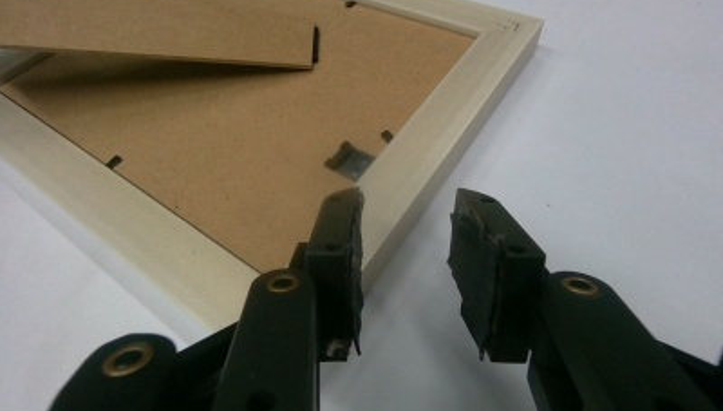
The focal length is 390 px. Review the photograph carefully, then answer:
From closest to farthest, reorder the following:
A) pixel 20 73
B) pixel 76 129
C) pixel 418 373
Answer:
1. pixel 418 373
2. pixel 76 129
3. pixel 20 73

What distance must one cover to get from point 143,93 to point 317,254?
0.171m

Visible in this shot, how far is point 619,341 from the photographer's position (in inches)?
2.11

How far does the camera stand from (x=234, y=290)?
0.114 metres

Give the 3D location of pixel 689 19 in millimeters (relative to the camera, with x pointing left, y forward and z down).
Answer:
(-181, 212, -103)

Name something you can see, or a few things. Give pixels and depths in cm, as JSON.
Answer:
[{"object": "white table", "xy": [655, 124], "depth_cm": 17.3}]

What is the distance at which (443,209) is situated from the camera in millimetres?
159

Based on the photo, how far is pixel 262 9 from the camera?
0.713 ft

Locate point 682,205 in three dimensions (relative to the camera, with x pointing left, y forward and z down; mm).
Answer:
(-124, 149, 0)

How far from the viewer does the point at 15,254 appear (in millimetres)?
167

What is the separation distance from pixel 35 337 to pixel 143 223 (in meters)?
0.059

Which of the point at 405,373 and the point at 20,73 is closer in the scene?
the point at 405,373

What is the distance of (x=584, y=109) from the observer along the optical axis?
0.182 meters

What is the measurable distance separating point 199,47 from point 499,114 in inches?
5.71

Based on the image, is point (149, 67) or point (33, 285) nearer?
point (33, 285)

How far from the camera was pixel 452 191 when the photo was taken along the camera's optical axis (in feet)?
0.534

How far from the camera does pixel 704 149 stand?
0.163 meters

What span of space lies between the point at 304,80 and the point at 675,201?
0.543ft
